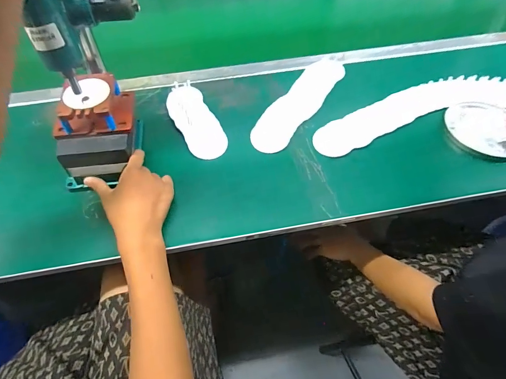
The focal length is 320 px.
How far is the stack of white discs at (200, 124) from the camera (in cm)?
57.0
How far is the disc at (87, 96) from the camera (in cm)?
45.8
